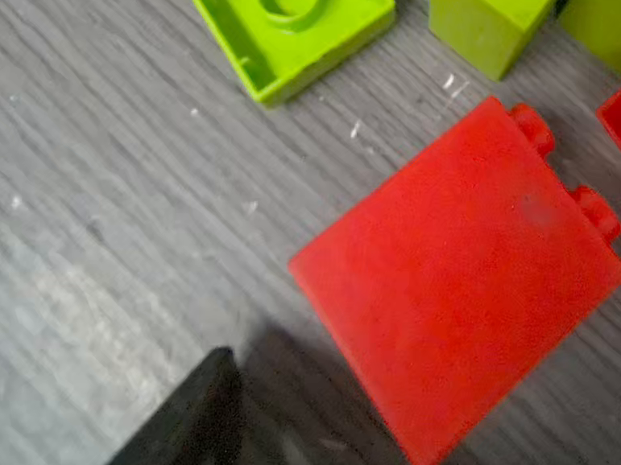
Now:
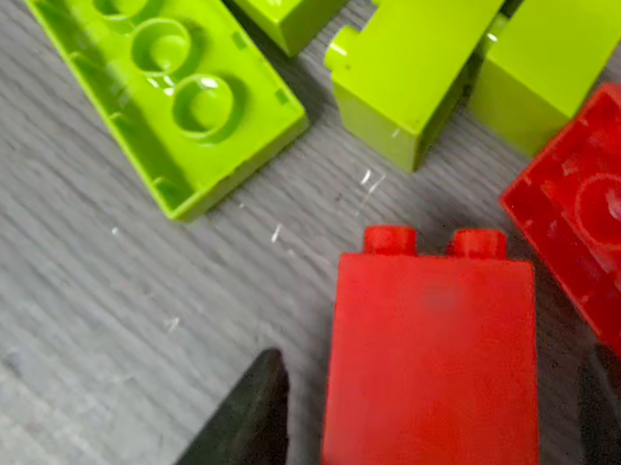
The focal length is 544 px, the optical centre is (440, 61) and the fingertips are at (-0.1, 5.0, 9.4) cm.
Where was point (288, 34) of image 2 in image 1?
out of view
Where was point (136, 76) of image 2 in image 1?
out of view
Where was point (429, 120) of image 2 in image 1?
[537, 16]
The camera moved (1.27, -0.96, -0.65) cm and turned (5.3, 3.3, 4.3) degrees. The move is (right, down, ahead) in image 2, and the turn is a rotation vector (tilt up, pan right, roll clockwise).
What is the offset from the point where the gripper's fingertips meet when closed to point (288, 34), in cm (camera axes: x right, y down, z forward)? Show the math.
Same point in image 1: out of view, so can't triangulate
Estimated depth ≈ 12.1 cm
Right of the camera = (x - centre x) * depth / focal length = (288 - 440) * 12.1 / 544 = -3.4 cm
Down from the camera = (y - centre y) * depth / focal length = (34 - 61) * 12.1 / 544 = -0.6 cm
From the fingertips = (right, down, depth) - fingertips = (-3.4, -0.6, 12.1) - (-0.1, 5.0, 9.4) = (-3.3, -5.6, 2.7) cm
Between the fingers? no
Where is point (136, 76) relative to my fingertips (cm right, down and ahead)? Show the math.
Same point in image 1: out of view, so can't triangulate
Estimated depth ≈ 11.8 cm
Right of the camera = (x - centre x) * depth / focal length = (136 - 440) * 11.8 / 544 = -6.6 cm
Down from the camera = (y - centre y) * depth / focal length = (76 - 61) * 11.8 / 544 = 0.3 cm
From the fingertips = (right, down, depth) - fingertips = (-6.6, 0.3, 11.8) - (-0.1, 5.0, 9.4) = (-6.5, -4.7, 2.4) cm
Between the fingers? no
